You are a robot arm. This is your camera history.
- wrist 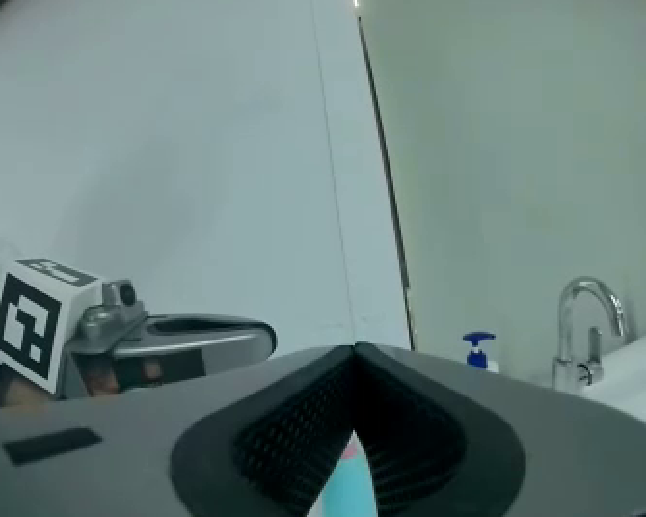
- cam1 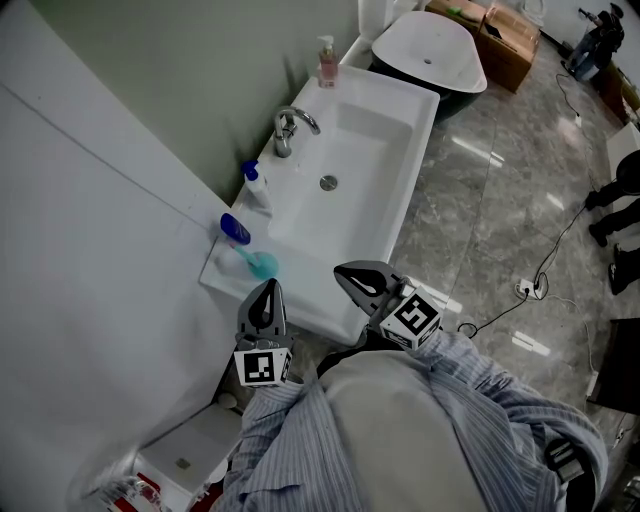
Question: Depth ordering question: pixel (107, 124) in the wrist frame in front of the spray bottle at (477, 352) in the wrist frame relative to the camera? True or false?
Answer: False

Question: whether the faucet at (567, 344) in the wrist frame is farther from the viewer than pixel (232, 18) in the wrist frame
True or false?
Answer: False

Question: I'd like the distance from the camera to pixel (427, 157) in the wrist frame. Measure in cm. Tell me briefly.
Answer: Somewhere near 65.8 cm.

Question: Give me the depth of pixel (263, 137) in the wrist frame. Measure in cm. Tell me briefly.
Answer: About 53.9 cm.

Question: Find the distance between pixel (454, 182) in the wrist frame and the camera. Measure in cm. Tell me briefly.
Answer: Estimated at 65.0 cm.

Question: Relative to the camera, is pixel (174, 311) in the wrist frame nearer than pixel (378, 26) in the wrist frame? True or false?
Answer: True

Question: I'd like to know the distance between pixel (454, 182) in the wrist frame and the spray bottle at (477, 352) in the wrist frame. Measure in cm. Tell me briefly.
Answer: Somewhere around 41.5 cm.

